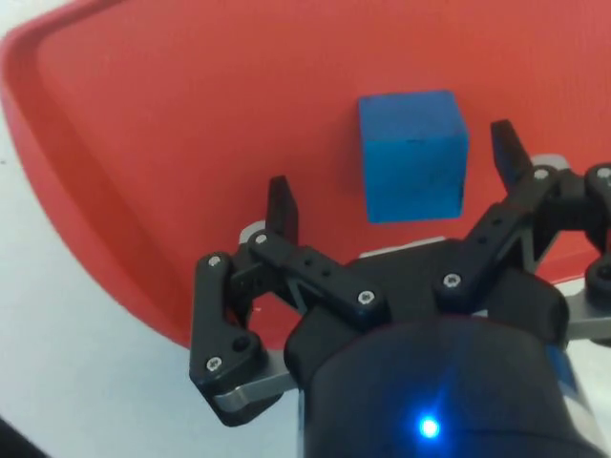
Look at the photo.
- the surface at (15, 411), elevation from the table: 0.0 centimetres.
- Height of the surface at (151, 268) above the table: 1.9 centimetres.
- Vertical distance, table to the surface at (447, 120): 4.7 centimetres.
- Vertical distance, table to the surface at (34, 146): 2.6 centimetres.
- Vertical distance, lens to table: 29.1 centimetres.
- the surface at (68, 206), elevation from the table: 3.0 centimetres.
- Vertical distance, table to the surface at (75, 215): 3.0 centimetres.
